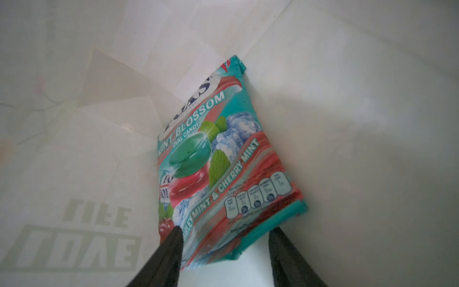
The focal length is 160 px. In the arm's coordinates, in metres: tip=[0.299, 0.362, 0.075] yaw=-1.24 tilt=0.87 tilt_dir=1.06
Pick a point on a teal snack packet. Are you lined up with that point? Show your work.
Teal snack packet: pixel (223, 161)
Spot straight below the gripper: (233, 231)
Offset right in the image: about -0.015 m
Offset up in the image: about 0.041 m
Image right, in the arm's axes = (cos(yaw), sin(yaw)) = (cos(-1.24), sin(-1.24)) = (0.325, -0.946)
Image up, in the arm's axes = (-sin(yaw), cos(yaw)) = (0.946, 0.325)
Move = offset right * image right + offset up * image up = -0.015 * (0.325, -0.946) + 0.041 * (0.946, 0.325) = (0.034, 0.028) m
New position = tip + move = (0.299, 0.362) + (0.034, 0.028) = (0.333, 0.390) m
Length of the move = sqrt(0.034^2 + 0.028^2) = 0.044 m
Lined up (within 0.02 m)? 0.044 >= 0.02, so no
